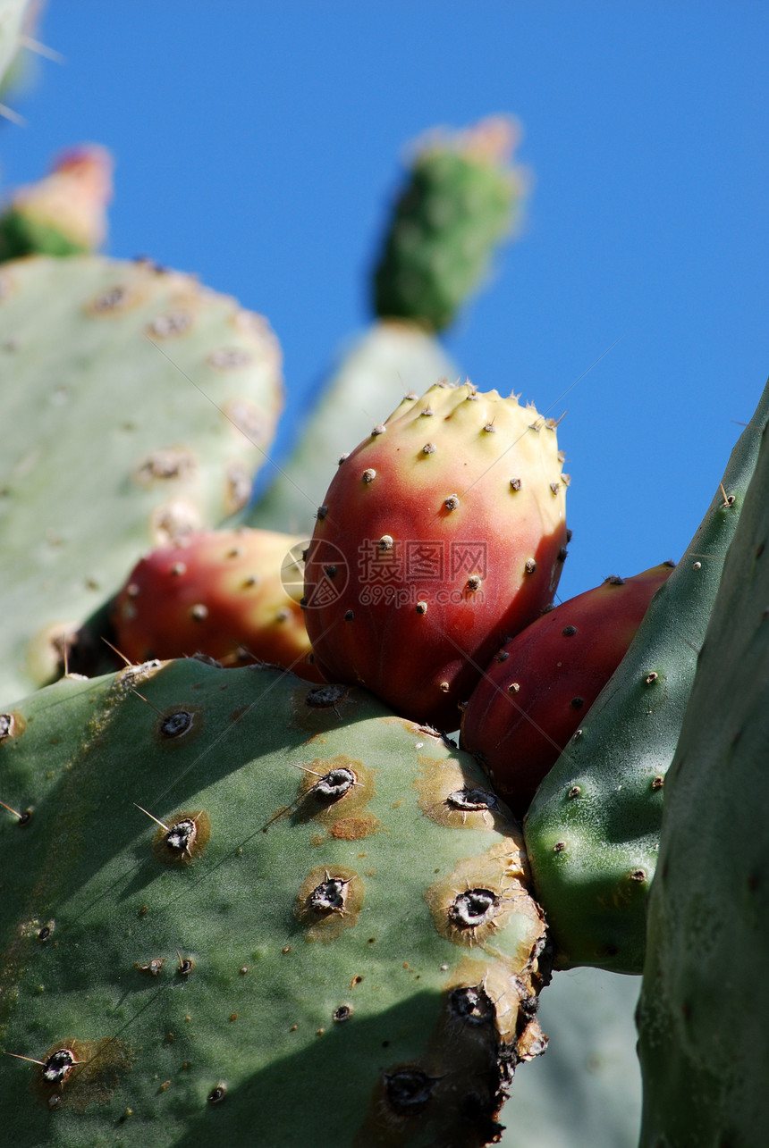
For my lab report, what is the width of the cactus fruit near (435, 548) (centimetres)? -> Approximately 5.4 centimetres.
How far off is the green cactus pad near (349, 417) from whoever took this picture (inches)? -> Approximately 28.0 inches.
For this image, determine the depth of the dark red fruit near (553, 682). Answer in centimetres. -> Approximately 34.1 centimetres.
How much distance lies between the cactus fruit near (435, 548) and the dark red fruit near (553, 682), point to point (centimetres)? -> Approximately 3.8 centimetres.
